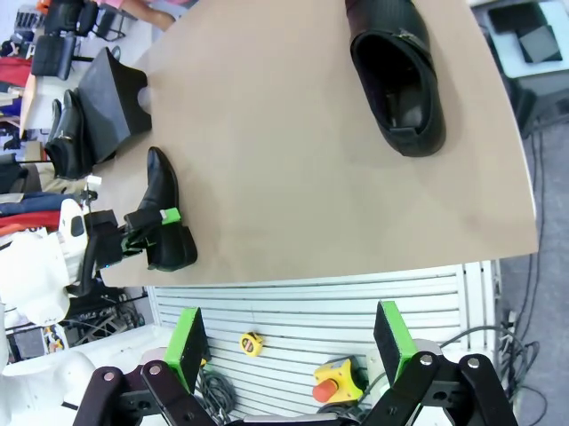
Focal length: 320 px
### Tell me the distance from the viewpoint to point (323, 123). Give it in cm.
43.6 cm

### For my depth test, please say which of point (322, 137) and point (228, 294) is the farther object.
point (228, 294)

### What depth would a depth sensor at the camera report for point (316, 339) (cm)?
65.8 cm

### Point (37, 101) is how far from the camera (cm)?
271.7 cm

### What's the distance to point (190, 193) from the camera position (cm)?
63.1 cm

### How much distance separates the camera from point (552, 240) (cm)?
88.7 cm

